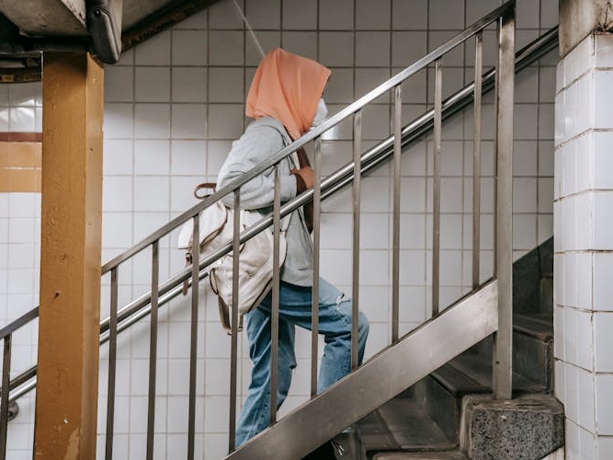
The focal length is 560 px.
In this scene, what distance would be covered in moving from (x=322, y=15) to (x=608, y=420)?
2246mm

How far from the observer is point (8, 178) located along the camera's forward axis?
2.91m

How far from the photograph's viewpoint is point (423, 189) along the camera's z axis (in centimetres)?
290

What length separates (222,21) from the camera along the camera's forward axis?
291 cm

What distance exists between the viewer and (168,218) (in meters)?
2.91

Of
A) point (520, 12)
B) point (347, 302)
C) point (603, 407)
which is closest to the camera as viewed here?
point (603, 407)

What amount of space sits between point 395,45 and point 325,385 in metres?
1.79

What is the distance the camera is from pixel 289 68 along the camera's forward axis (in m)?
2.32

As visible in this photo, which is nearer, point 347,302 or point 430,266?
point 347,302

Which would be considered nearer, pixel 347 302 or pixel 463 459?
pixel 463 459

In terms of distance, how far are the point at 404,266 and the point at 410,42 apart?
45.5 inches

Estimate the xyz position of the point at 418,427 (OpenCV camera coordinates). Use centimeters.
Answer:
(43, 75, 214)

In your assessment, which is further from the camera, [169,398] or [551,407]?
[169,398]

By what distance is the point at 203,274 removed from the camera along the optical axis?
8.55 feet

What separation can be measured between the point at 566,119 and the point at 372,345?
1.51m

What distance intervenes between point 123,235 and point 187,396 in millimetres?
898

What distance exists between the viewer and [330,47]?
2910mm

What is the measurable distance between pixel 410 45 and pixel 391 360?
175 centimetres

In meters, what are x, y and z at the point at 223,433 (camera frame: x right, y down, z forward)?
(-0.43, 1.05, 2.90)

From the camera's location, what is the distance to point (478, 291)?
6.13 feet

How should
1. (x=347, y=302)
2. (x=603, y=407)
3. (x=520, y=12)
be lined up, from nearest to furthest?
1. (x=603, y=407)
2. (x=347, y=302)
3. (x=520, y=12)

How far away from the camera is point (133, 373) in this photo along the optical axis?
114 inches

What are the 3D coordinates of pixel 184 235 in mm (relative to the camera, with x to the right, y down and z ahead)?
(-476, 23, 2185)
